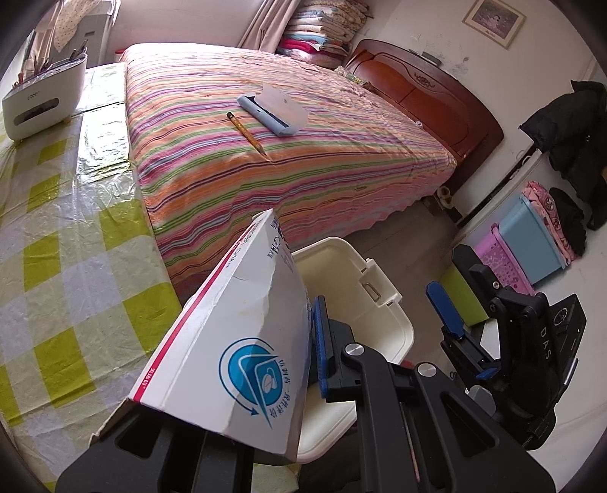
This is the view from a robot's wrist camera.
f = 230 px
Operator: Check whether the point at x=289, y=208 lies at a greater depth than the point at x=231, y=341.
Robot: yes
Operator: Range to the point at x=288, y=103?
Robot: roughly 0.40m
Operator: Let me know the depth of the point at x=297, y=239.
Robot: roughly 0.59m
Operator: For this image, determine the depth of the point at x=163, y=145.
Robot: roughly 0.29m
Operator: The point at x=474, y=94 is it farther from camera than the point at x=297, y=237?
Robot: yes
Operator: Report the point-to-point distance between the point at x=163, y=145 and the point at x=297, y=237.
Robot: roughly 0.38m
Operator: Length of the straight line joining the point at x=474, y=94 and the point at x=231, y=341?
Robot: roughly 2.34m
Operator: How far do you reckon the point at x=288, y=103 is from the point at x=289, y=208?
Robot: roughly 0.22m
